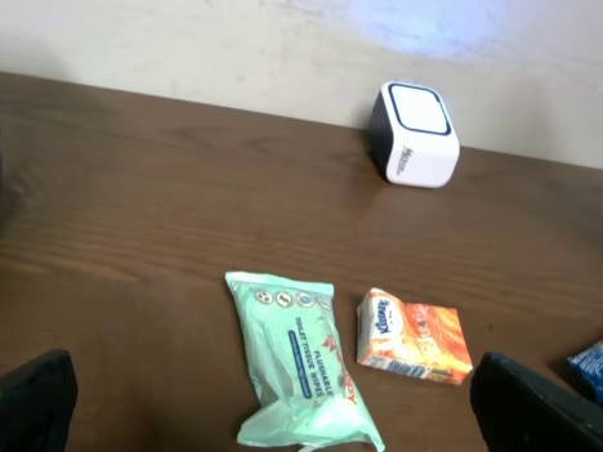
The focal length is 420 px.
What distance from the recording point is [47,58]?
0.526m

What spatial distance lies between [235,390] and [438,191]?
1.245 feet

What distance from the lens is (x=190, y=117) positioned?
0.539 metres

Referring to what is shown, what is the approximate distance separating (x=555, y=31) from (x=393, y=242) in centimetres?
41.8

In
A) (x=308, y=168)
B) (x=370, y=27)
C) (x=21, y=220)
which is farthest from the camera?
(x=370, y=27)

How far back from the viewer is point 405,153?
50.5 centimetres

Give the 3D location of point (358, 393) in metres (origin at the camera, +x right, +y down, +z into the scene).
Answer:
(0.035, 0.103, 0.260)

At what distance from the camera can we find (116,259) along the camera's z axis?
320 mm

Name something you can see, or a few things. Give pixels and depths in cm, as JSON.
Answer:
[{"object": "orange packet", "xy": [411, 335], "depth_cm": 29.5}, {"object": "scanner", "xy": [415, 135], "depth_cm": 49.8}, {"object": "wipes packet", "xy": [299, 367], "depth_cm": 25.4}]

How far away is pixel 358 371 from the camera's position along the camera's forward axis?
29.6 cm

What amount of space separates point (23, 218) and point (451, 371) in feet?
1.152

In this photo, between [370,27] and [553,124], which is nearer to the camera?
[370,27]

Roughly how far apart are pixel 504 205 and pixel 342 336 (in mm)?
343

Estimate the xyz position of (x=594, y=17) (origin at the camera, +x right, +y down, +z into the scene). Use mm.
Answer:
(396, -283, 593)

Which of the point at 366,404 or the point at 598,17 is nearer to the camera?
the point at 366,404

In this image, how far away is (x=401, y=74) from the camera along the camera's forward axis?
1.983 ft

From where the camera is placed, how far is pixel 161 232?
1.170 feet

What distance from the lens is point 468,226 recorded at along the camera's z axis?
1.602 feet
